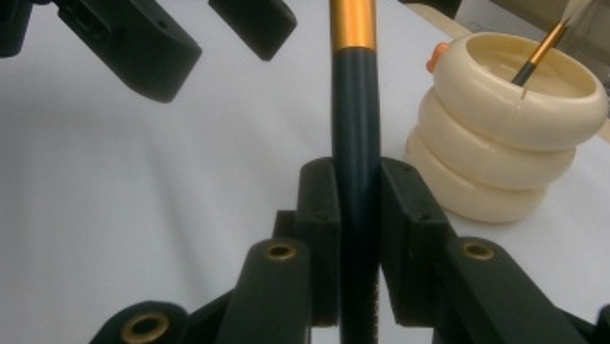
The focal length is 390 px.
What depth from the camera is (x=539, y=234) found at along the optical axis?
0.858ft

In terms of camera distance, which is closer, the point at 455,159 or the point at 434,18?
the point at 455,159

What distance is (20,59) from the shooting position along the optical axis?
12.93 inches

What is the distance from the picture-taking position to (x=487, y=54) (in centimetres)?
26.2

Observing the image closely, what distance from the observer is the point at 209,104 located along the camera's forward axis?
321 mm

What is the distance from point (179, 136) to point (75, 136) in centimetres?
6.8

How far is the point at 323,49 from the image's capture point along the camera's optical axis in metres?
0.419

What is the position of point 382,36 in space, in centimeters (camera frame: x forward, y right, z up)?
(46.7, 9.5, 16.6)

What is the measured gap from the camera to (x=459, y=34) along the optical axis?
0.553 metres

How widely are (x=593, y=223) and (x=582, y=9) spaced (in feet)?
0.495

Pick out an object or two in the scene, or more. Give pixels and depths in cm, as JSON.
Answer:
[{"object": "handle", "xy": [355, 155], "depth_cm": 8.5}]

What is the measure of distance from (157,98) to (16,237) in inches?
6.21

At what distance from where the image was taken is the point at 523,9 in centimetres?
156.1

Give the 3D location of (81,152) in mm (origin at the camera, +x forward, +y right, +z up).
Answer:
(263, -149, 13)

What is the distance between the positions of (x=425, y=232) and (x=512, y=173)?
185mm

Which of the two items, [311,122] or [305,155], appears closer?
[305,155]

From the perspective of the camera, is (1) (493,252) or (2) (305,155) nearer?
(1) (493,252)

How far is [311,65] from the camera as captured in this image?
0.389 m
